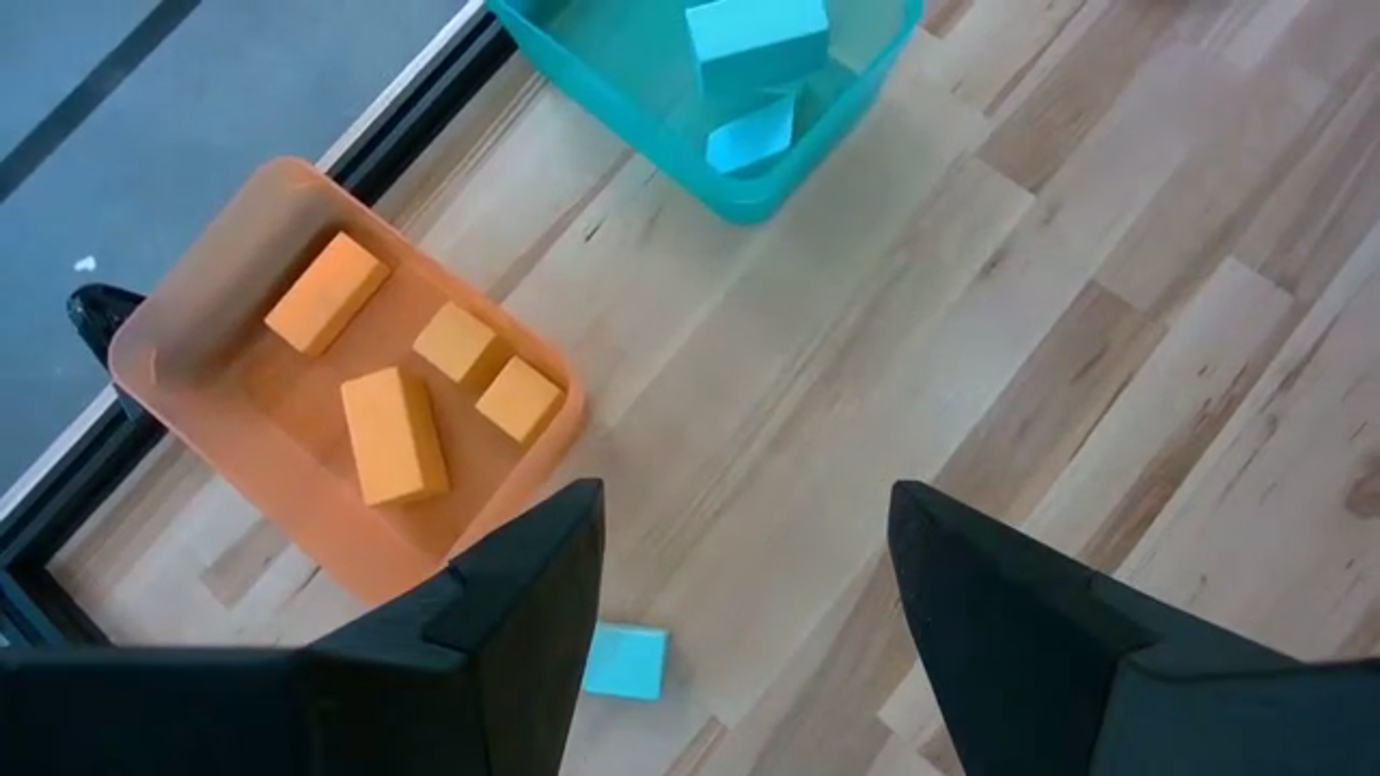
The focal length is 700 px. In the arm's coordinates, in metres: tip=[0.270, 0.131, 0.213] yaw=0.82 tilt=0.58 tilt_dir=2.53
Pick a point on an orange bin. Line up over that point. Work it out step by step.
Orange bin: at (238, 281)
Where the gripper would land: (762, 540)
Offset right in the image ~ -0.250 m
Offset up in the image ~ 0.123 m
Image right, in the arm's axes = (cos(yaw), sin(yaw)) = (cos(0.82), sin(0.82)) = (0.682, 0.731)
Image up, in the arm's axes = (-sin(yaw), cos(yaw)) = (-0.731, 0.682)
Move = offset right * image right + offset up * image up = -0.250 * (0.682, 0.731) + 0.123 * (-0.731, 0.682) = (-0.260, -0.099) m
Target = tip + move = (0.270, 0.131) + (-0.260, -0.099) = (0.010, 0.032) m
Length of the move = sqrt((-0.260)**2 + (-0.099)**2) = 0.278 m
Lined up already (within 0.02 m)? 0.278 >= 0.02, so no
